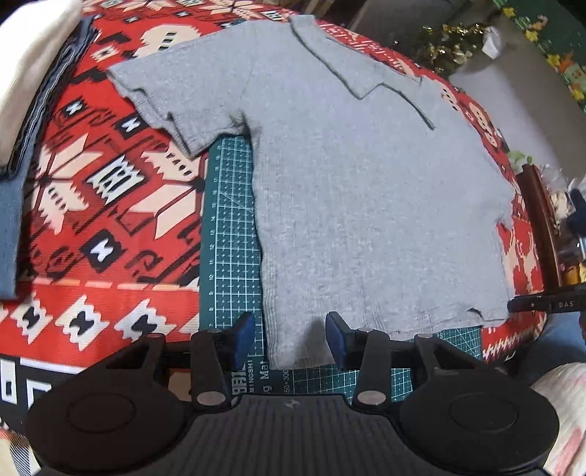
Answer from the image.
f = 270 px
<question>Distance from the point at (280, 143) to the grey shirt at (366, 204)? Use a full sentence.</question>
<answer>The actual distance between the grey shirt at (366, 204) and the point at (280, 143) is close to 9.0 cm.</answer>
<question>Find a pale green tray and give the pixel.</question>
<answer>There isn't a pale green tray in this view.</answer>
<question>Compared to the green mat at (229, 226), how much farther from the lens is the point at (459, 139)? Use a full sentence.</question>
<answer>In this image, the point at (459, 139) is behind the green mat at (229, 226) by roughly 15.4 cm.</answer>
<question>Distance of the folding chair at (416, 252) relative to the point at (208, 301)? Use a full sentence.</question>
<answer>I can't see the folding chair here.</answer>
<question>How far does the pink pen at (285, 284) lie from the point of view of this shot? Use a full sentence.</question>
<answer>I can't find the pink pen in this picture.</answer>
<question>From where this photo was taken, how far away is the red cloth at (92, 219)? Use a full sentence.</question>
<answer>From where the picture was taken, the red cloth at (92, 219) is about 14.6 cm away.</answer>
